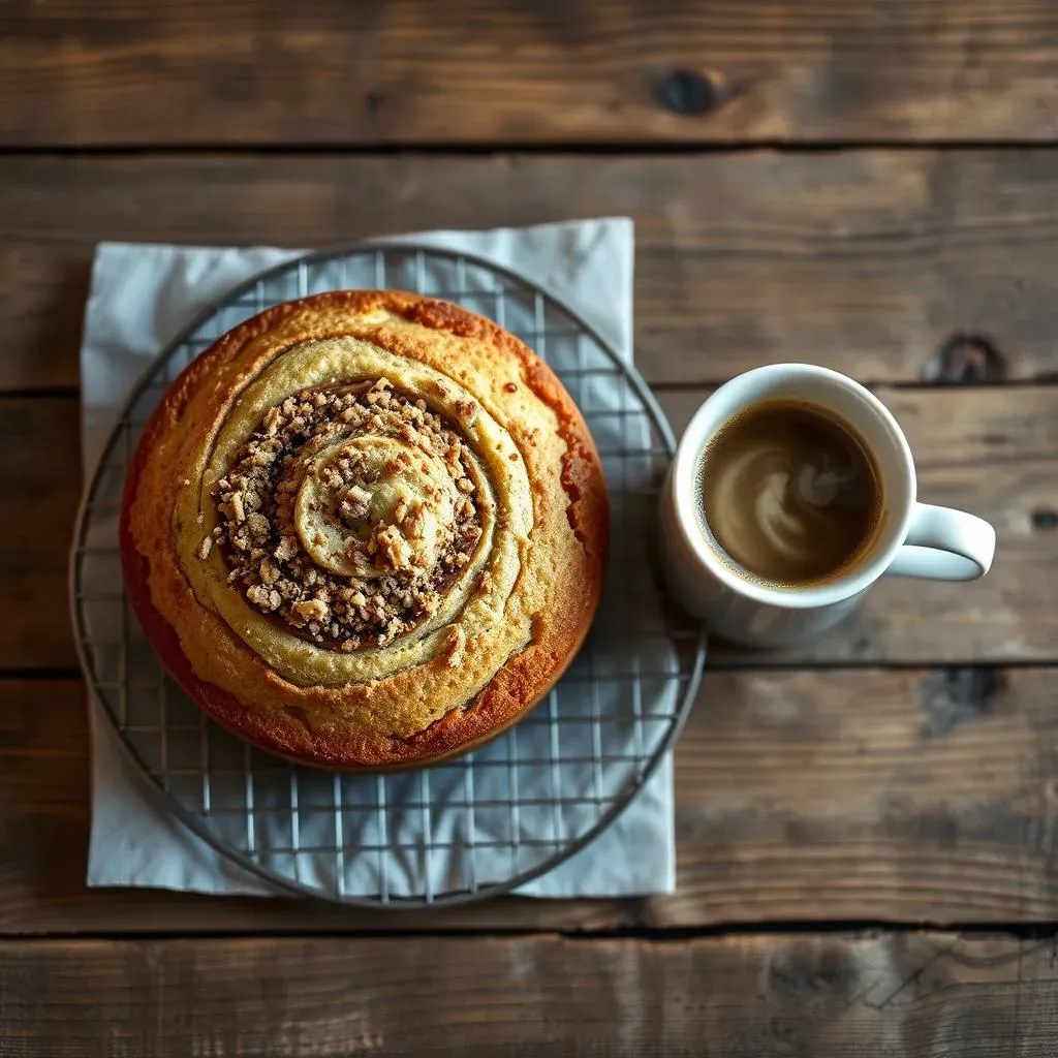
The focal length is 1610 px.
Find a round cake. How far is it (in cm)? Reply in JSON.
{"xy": [366, 528], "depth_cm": 59.1}
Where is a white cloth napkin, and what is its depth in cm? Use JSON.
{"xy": [113, 371], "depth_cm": 71.4}
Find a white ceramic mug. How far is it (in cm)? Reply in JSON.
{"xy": [839, 596], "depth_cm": 60.5}
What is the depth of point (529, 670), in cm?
62.0
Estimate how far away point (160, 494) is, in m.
0.62
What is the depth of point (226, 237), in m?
0.73
